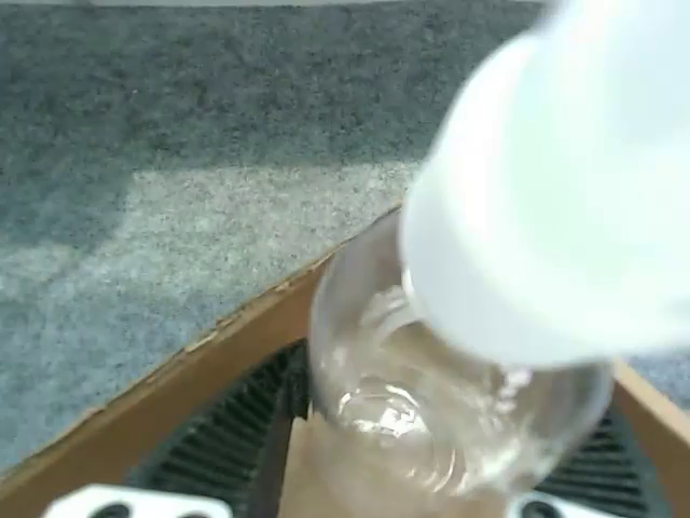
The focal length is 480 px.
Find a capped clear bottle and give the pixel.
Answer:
(355, 335)

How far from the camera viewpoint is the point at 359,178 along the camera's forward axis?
18.5cm

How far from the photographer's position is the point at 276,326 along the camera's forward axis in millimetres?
122

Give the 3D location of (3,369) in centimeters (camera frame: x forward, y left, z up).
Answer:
(14.1, 10.2, -3.2)

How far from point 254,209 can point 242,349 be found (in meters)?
0.07

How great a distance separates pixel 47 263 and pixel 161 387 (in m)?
0.08

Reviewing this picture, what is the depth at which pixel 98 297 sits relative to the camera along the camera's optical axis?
6.06 inches

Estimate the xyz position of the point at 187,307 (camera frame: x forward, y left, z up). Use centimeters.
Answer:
(15.5, 5.4, -1.5)

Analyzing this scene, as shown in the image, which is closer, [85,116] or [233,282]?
[233,282]

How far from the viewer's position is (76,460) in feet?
0.33

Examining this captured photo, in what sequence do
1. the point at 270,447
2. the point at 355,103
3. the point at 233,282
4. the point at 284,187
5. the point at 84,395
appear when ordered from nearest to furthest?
the point at 270,447, the point at 84,395, the point at 233,282, the point at 284,187, the point at 355,103

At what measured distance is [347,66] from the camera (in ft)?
0.70

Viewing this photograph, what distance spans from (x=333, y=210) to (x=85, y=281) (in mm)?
85

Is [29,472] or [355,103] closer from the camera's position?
[29,472]

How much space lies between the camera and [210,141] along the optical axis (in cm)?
18.8

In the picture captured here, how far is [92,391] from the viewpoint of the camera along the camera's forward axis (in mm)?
140

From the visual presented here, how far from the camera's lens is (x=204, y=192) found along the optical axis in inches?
6.95
